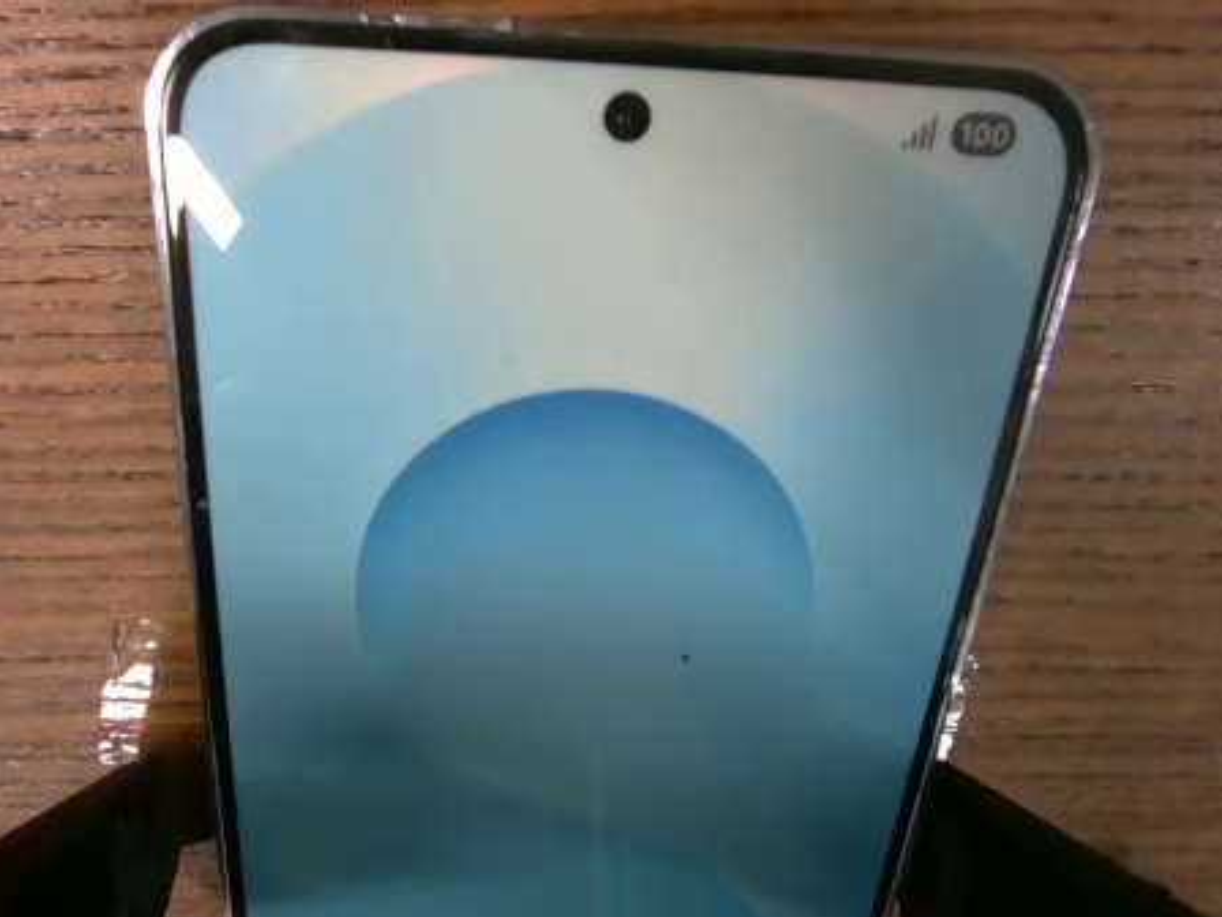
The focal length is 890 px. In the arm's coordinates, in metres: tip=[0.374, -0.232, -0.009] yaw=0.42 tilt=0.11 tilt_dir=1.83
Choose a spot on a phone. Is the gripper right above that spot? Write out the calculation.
Phone: at (617, 290)
Where the gripper would land: (534, 808)
Offset right in the picture ≈ 0.006 m
Offset up in the picture ≈ 0.055 m
Picture right, in the arm's axes = (cos(yaw), sin(yaw)) = (cos(0.42), sin(0.42)) = (0.913, 0.408)
Picture up, in the arm's axes = (-sin(yaw), cos(yaw)) = (-0.408, 0.913)
Move = offset right × picture right + offset up × picture up = 0.006 × (0.913, 0.408) + 0.055 × (-0.408, 0.913) = (-0.017, 0.053) m
Target = tip + move = (0.374, -0.232) + (-0.017, 0.053) = (0.357, -0.179) m
Distance to move = √((-0.017)² + 0.053²) = 0.056 m
Lined up (within 0.02 m)? 0.056 ≥ 0.02, so no
